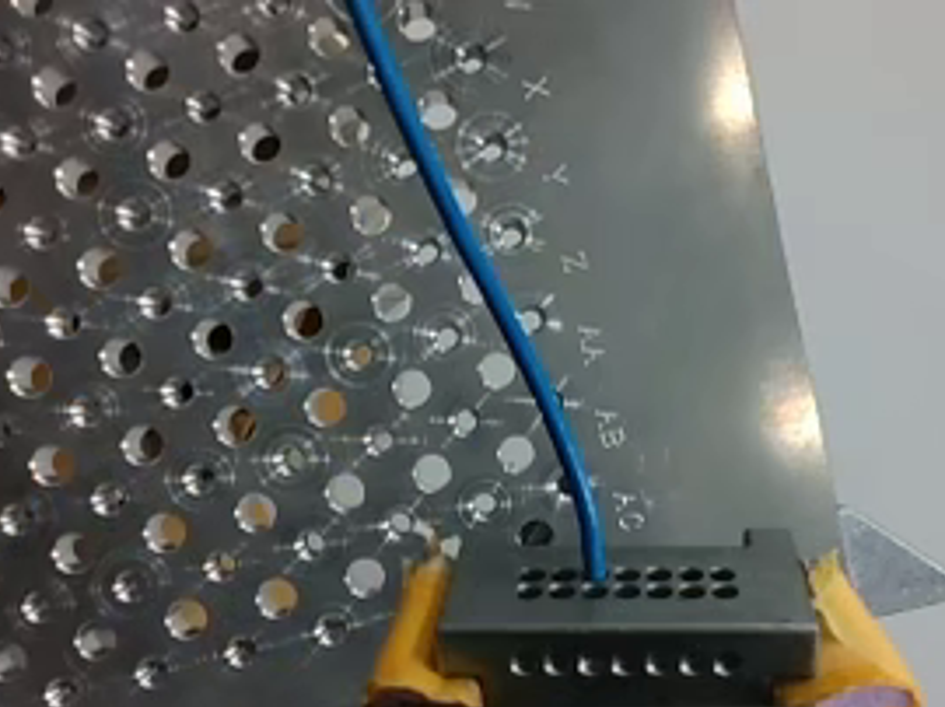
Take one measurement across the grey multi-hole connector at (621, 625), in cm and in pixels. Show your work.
Actual span: about 4.3 cm
Endpoints: (439, 638), (812, 612)
Span in pixels = sqrt((812 - 439)^2 + (638 - 612)^2) = 374 px
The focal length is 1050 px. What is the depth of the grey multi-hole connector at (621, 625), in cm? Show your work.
Distance from the camera = focal length * actual span / span in pixels = 1050 * 4.3 / 374 = 12.1 cm
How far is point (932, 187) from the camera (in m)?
0.275
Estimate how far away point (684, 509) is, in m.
0.250
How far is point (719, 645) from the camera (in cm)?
12.0
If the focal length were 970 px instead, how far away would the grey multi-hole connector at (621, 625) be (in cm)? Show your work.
Distance from the camera = focal length * actual span / span in pixels = 970 * 4.3 / 374 = 11.2 cm
